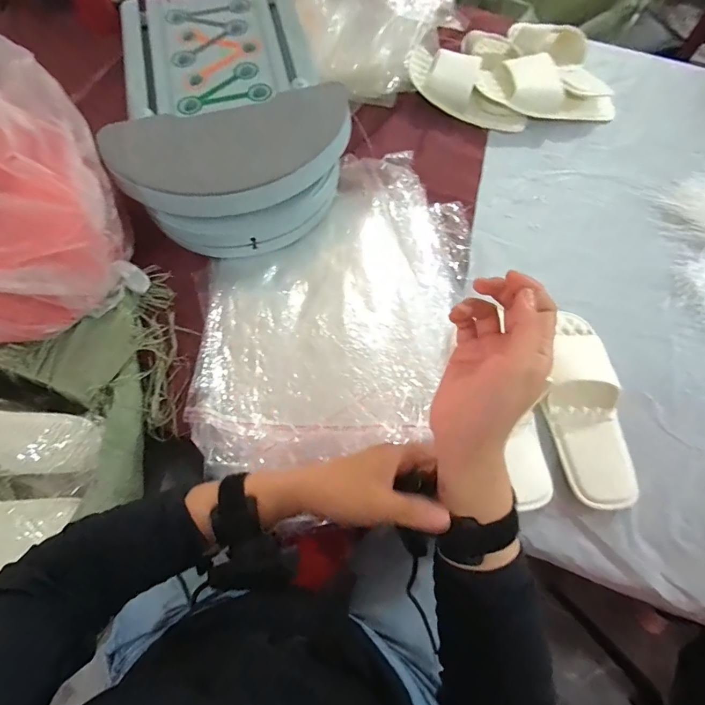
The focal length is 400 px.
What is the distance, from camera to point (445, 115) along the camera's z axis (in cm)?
68.1

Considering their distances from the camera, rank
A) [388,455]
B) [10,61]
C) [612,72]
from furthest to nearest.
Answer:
[612,72] → [10,61] → [388,455]

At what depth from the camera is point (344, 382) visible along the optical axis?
0.48 meters

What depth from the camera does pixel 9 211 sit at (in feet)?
1.35

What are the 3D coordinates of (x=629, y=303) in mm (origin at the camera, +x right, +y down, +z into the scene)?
(403, -71, 581)

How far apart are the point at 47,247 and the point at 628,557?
0.72m

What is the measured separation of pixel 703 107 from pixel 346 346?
77.3 cm

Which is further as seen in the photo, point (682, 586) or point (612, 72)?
point (612, 72)

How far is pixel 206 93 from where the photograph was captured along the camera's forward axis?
60.5cm

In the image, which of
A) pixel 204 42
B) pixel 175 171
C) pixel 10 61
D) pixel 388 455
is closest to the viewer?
pixel 388 455

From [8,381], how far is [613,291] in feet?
2.84

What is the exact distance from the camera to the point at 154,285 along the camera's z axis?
55.6 centimetres

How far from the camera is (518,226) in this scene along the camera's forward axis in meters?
0.62

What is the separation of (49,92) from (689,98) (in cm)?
97.6

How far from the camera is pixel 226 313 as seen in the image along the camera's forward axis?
0.51 m

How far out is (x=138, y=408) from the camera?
0.48m

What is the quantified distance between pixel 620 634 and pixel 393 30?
1303 mm

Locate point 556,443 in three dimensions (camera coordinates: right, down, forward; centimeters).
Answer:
(25.2, 11.2, 49.4)

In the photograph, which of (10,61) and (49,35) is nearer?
(10,61)

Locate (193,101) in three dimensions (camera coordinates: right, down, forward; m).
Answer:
(-0.237, -0.375, 0.595)

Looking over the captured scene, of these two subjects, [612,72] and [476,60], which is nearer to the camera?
[476,60]

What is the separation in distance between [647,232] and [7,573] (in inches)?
33.08

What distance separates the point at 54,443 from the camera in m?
0.50
